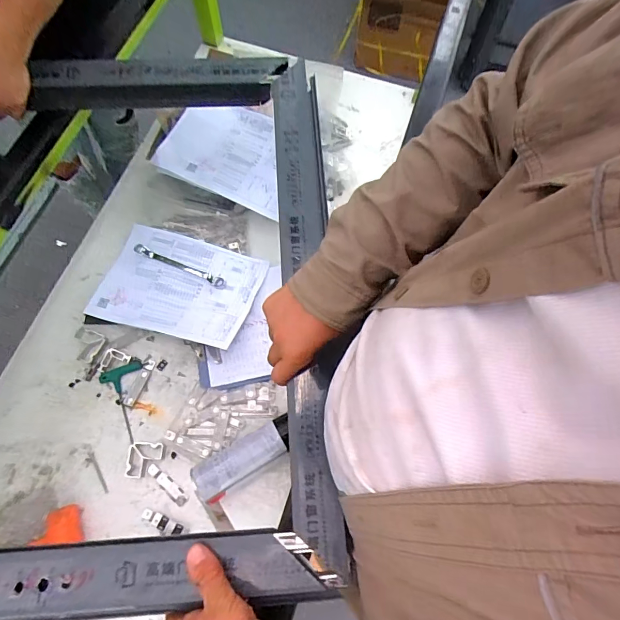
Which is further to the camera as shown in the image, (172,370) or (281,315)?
(172,370)

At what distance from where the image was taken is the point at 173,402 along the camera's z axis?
72.1 centimetres

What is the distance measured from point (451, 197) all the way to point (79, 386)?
0.68m

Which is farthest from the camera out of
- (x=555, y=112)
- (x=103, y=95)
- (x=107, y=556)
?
(x=103, y=95)

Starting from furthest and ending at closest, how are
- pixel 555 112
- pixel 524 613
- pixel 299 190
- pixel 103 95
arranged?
pixel 103 95 → pixel 299 190 → pixel 555 112 → pixel 524 613

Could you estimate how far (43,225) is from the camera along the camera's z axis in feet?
4.43

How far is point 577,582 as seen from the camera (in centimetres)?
14.4

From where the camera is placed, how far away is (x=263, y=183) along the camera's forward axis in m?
0.79

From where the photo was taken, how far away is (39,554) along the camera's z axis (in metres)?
0.38

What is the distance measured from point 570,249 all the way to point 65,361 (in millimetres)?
780

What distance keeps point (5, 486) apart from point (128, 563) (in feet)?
1.37

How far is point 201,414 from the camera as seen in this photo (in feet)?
2.31

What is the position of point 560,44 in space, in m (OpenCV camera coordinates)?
(0.176, -0.187, 0.280)

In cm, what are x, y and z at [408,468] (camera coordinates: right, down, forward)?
(6.1, 9.7, 24.5)

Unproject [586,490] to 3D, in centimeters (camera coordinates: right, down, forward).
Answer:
(10.1, 6.6, 14.6)

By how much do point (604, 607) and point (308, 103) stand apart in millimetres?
650

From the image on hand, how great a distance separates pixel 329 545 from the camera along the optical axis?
1.287ft

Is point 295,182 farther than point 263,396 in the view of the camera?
No

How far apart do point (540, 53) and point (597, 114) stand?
0.406 ft

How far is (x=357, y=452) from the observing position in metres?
0.30

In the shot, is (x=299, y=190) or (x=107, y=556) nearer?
(x=107, y=556)

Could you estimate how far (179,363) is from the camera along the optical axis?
73.9 centimetres

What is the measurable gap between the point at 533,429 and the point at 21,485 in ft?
2.54
